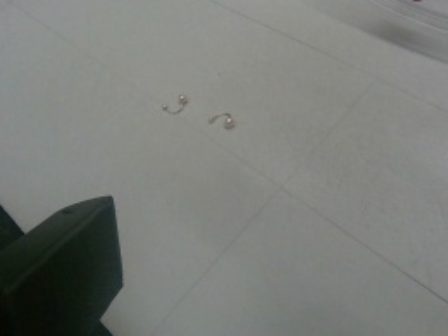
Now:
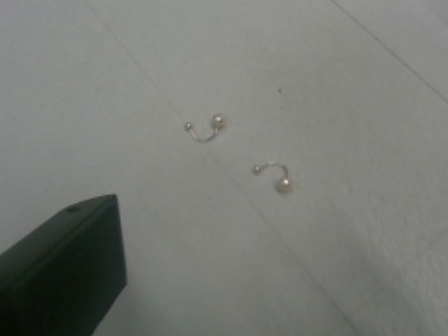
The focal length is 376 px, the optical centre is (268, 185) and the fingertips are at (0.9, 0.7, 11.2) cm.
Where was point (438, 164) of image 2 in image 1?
[325, 89]
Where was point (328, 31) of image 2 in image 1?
[244, 33]
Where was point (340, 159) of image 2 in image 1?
[262, 101]
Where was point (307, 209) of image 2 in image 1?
[246, 134]
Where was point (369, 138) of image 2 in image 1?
[280, 86]
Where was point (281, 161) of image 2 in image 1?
[226, 111]
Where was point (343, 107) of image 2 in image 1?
[261, 73]
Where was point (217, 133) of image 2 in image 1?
[183, 106]
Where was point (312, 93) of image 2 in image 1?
[240, 70]
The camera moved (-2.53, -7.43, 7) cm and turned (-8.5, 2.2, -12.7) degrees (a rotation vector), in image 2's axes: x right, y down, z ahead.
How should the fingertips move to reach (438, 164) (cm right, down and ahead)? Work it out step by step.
Same point in image 1: (325, 89)
Lens distortion: small
Without the rotation = (325, 89) rotated by (8.5, -2.2, 12.7) degrees = (340, 42)
Disparity in y = 42 - 164 = -122 px
Pixels from centre = 42 - 185 = -143 px
Depth = (focal length · move down - pixels from centre · move ahead) / disparity = (376 · (-7.43) - (-143) · 7) / (-122) = (-2793.68 - (-1001)) / (-122) = -1792.68 / (-122) = 14.7 cm
Right of the camera = (x - centre x) · depth / focal length = (438 - 268) · 14.7 / 376 = 6.6 cm
Down from the camera = (y - centre y) · depth / focal length = (164 - 185) · 14.7 / 376 = -0.8 cm
From the fingertips = (right, down, depth) - fingertips = (6.6, -0.8, 14.7) - (0.9, 0.7, 11.2) = (5.7, -1.5, 3.5) cm
If I closed now, would that point be between the fingertips? no
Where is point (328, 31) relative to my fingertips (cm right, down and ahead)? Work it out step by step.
Same point in image 1: (244, 33)
Lens distortion: small
Without the rotation = (244, 33) rotated by (8.5, -2.2, 12.7) degrees = (270, -40)
Disparity in y = -40 - 31 = -71 px
Pixels from centre = -40 - 185 = -225 px
Depth = (focal length · move down - pixels from centre · move ahead) / disparity = (376 · (-7.43) - (-225) · 7) / (-71) = (-2793.68 - (-1575)) / (-71) = -1218.68 / (-71) = 17.2 cm
Right of the camera = (x - centre x) · depth / focal length = (328 - 268) · 17.2 / 376 = 2.7 cm
Down from the camera = (y - centre y) · depth / focal length = (31 - 185) · 17.2 / 376 = -7.0 cm
From the fingertips = (right, down, depth) - fingertips = (2.7, -7.0, 17.2) - (0.9, 0.7, 11.2) = (1.8, -7.7, 6.0) cm
If I closed now, would that point be between the fingertips? no
